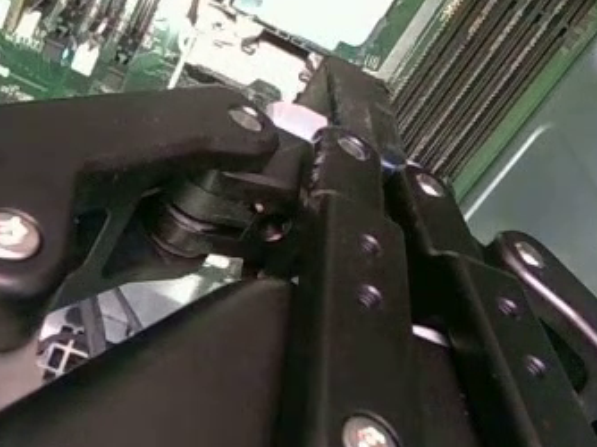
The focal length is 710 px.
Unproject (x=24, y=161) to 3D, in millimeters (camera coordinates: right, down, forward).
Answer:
(-31, -7, 78)

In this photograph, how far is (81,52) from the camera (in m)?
0.22

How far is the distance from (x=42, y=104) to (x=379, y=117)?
0.251 feet

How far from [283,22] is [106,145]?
150mm

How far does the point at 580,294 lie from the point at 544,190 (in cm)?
12.5

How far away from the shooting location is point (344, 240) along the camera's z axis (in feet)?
0.30

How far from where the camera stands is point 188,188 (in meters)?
0.11

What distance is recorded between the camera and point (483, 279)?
3.96 inches

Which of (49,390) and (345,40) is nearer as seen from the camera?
(49,390)

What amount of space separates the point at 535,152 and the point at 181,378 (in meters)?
0.21

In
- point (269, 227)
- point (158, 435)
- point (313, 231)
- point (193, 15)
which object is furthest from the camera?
point (193, 15)

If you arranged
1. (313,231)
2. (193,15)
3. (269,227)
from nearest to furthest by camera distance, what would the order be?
1. (313,231)
2. (269,227)
3. (193,15)

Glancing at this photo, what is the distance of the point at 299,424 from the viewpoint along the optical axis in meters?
0.07

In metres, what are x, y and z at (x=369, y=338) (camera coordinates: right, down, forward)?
(0.007, 0.012, 0.077)

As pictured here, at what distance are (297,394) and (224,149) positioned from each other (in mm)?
44

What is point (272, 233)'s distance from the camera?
11.4 centimetres

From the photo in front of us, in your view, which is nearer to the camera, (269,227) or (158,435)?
(158,435)

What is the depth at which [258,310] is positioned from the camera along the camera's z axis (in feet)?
0.27

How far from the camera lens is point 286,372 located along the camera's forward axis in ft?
0.24

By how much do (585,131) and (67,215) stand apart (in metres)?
0.19

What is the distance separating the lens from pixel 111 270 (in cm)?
10.4

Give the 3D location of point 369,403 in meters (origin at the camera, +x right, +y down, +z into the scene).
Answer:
(0.007, 0.017, 0.069)

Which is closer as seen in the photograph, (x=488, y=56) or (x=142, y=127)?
(x=142, y=127)
